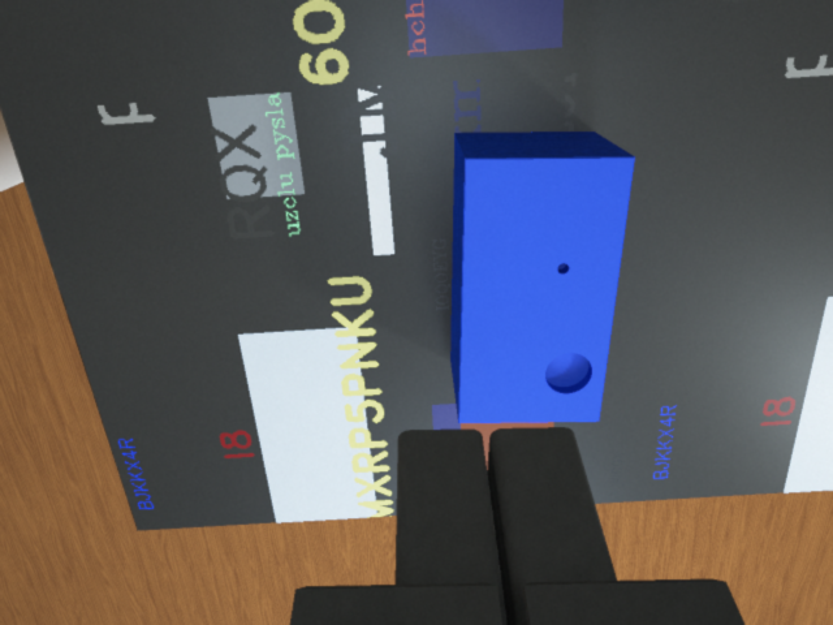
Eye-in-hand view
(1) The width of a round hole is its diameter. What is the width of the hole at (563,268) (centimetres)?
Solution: 0.5
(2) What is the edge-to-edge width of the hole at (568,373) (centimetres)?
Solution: 2.1
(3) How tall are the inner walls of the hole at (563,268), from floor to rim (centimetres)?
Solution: 0.6
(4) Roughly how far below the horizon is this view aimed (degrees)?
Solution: 65
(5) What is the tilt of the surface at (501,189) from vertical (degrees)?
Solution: 90
